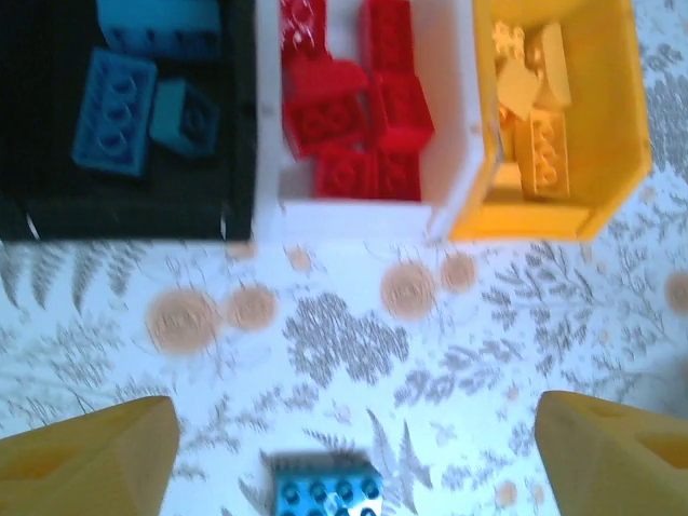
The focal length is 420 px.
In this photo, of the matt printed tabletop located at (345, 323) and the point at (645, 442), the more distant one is the matt printed tabletop located at (345, 323).
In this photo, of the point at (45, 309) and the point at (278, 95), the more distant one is the point at (45, 309).
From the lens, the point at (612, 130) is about 27.8 cm away.
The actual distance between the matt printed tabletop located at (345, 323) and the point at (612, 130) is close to 22.2 cm.
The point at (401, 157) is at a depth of 27.3 cm.
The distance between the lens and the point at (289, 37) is 25.8 cm.
